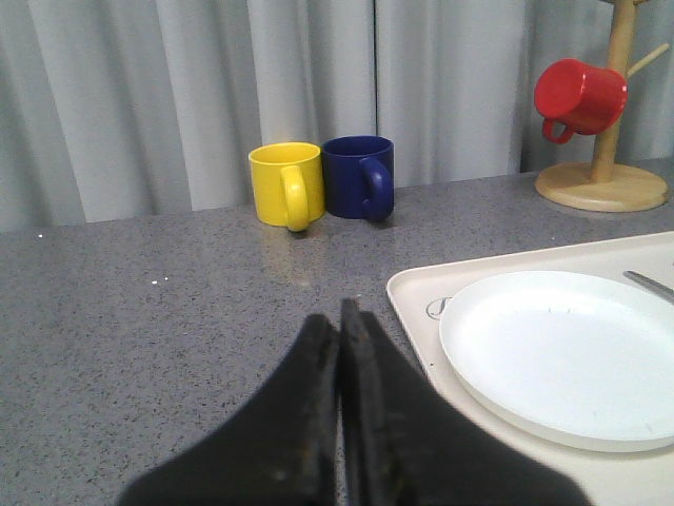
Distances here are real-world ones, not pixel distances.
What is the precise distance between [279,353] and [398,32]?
0.419 metres

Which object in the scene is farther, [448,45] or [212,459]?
[448,45]

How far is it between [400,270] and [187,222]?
0.963ft

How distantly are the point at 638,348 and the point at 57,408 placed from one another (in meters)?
0.420

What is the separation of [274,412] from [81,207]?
0.697 metres

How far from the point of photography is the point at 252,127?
2.222ft

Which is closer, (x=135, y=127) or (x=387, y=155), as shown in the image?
(x=387, y=155)

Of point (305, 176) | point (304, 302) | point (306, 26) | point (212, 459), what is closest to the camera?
point (212, 459)

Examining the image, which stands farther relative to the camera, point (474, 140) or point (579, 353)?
point (474, 140)

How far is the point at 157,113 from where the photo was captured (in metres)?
0.663

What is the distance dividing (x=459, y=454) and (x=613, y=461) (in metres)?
0.296

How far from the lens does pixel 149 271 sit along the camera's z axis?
1.790 ft

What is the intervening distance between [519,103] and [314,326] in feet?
2.174

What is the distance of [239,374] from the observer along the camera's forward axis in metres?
0.387

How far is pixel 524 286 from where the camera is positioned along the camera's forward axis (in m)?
0.445

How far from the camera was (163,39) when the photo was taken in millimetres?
597

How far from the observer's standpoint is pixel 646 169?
71.6 centimetres

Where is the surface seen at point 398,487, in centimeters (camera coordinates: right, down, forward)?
(0.7, 3.0, 6.0)

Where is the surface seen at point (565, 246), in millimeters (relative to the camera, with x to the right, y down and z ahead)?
(233, 17, 533)

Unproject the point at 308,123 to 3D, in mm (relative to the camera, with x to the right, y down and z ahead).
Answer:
(-40, -140, 683)

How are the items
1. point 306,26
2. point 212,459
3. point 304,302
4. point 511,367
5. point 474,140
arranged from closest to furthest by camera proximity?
point 212,459 < point 511,367 < point 304,302 < point 306,26 < point 474,140

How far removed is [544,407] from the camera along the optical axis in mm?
336

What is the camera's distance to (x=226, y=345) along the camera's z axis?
1.382 ft
